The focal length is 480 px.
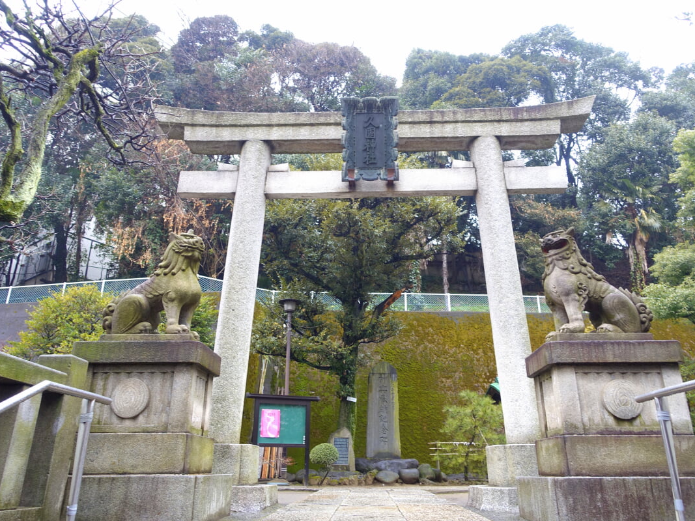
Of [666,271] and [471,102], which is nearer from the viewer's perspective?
[666,271]

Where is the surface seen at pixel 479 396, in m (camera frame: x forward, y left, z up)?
(11.74, -3.23, -3.34)

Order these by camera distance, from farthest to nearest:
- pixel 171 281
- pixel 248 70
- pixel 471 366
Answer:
pixel 248 70 > pixel 471 366 > pixel 171 281

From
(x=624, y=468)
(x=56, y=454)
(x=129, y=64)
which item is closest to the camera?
(x=56, y=454)

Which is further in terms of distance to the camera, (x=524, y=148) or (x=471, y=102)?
(x=471, y=102)

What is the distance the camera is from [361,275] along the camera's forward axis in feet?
41.0

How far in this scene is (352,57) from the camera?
25233 mm

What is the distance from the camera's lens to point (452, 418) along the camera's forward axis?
11.4 meters

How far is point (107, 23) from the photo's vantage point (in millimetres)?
4672

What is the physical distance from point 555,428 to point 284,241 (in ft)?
32.7

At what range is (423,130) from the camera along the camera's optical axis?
749cm

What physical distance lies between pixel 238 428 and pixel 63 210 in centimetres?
1582

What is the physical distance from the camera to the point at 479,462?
36.9ft

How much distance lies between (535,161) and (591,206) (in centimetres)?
357

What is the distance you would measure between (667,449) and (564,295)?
1793 mm

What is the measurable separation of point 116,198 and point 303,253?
870 centimetres

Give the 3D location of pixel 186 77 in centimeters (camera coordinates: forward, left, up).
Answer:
(2240, 746, 848)

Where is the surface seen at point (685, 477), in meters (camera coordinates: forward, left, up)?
(3.54, -2.51, -1.61)

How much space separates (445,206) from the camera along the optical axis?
42.7 feet

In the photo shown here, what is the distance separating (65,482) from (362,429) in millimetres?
12136

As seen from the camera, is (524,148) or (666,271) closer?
(524,148)

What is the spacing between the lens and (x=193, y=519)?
148 inches

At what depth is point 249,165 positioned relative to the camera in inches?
294
